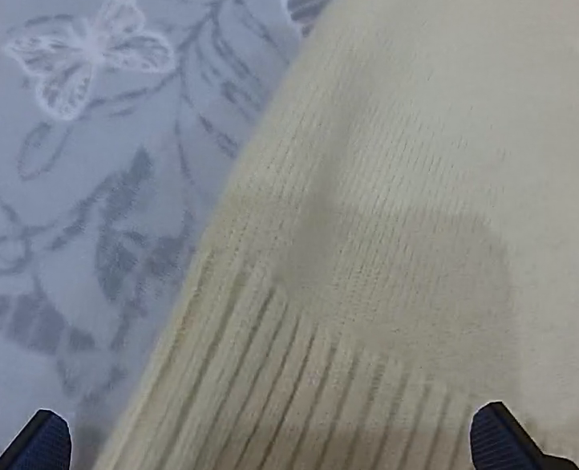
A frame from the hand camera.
Q: How far apart, point to point, are the point at 271,70 and the point at 62,454, in m? Leave out the unit.
A: 0.152
Q: Report the depth value at the point at 212,203. Report lengths in m. Leave out the unit.
A: 0.153
Q: What depth does the camera see the point at 85,366 at, in m? Leave out the unit.
A: 0.122
Q: What's the z-distance of the point at 62,454 from the camera, in m? Leave out the unit.
A: 0.098
Q: If you measured straight from the point at 320,412 to the point at 85,366 with a ruler, what would you get, in m? Leave out the unit.
A: 0.064
Q: Could you estimate how far the point at 320,412 is from the camera, in m? Leave out the unit.
A: 0.119
Q: depth of the point at 271,70
Report lengths in m. Leave out the unit.
A: 0.186
Q: depth of the point at 556,277
Report lengths in m. Leave out the unit.
A: 0.170
